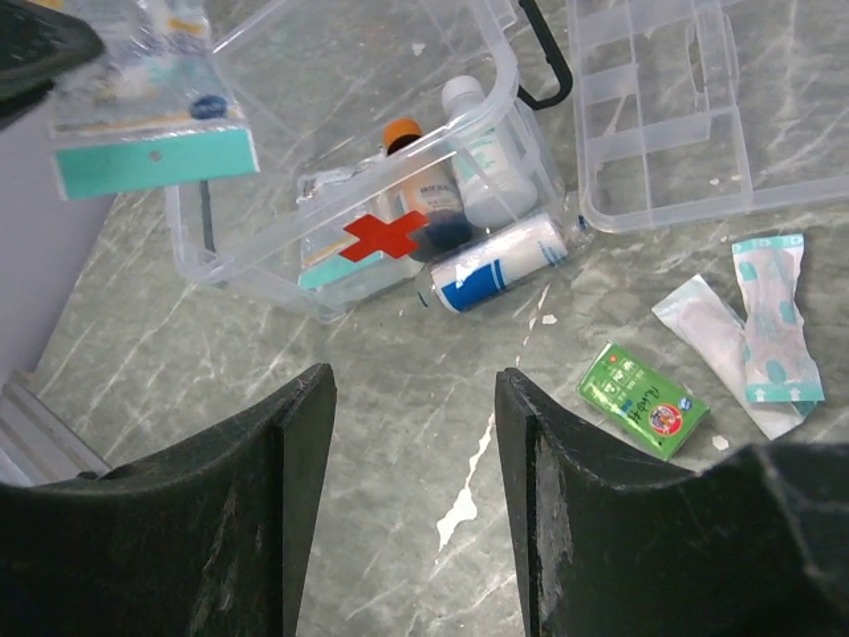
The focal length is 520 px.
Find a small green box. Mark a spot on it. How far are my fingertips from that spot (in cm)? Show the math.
Where the fingertips would meet: at (423, 373), depth ~ 14.9 cm
Small green box: at (655, 410), depth ~ 26.0 cm
Ahead = object depth - fingertip depth = 26.0 - 14.9 = 11.1 cm
Right of the fingertips ~ 11.4 cm
Down from the fingertips ~ 3.1 cm
Total distance = sqrt(ahead**2 + right**2 + down**2) = sqrt(11.1**2 + 11.4**2 + 3.1**2) = 16.2 cm
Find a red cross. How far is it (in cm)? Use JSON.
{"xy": [378, 238], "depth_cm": 31.2}
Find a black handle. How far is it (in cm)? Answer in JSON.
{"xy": [552, 52], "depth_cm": 28.1}
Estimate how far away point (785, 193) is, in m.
0.28
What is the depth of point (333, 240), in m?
0.30
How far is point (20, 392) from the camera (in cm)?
55.8
